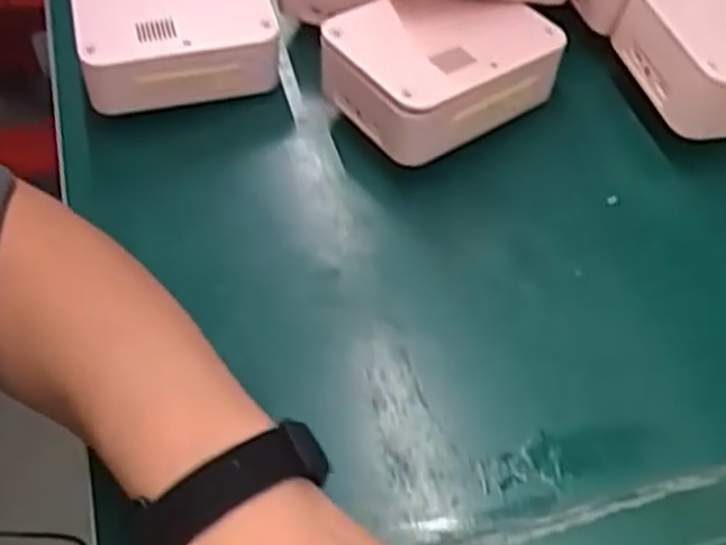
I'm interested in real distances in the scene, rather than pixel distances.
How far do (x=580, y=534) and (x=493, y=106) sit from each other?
24.5 cm

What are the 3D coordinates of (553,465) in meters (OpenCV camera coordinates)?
(0.091, 0.092, 0.417)

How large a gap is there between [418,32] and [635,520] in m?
0.300

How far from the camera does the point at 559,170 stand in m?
0.506

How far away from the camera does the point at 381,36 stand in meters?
0.512

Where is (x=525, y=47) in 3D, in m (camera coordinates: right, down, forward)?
(0.097, -0.135, 0.508)

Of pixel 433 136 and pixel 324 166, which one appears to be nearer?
pixel 433 136

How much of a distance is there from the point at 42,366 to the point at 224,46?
268mm

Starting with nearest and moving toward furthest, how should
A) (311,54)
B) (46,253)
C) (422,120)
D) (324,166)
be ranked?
(46,253), (422,120), (324,166), (311,54)

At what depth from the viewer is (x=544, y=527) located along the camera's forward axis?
15.76 inches

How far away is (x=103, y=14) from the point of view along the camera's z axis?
0.545 metres

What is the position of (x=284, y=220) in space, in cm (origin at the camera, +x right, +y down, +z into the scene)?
(-4.9, -3.3, 52.9)

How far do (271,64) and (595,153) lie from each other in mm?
212

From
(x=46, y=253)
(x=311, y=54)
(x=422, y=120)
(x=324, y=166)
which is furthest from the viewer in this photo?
(x=311, y=54)

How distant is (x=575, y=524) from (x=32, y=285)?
0.874 ft

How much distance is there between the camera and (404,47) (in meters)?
0.506

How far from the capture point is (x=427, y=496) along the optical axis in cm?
41.1

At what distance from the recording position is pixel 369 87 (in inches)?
19.26

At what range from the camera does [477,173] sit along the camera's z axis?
51.1 cm

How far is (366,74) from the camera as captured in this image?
0.486 meters

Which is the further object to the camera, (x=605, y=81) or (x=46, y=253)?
(x=605, y=81)

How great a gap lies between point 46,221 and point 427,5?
281 mm
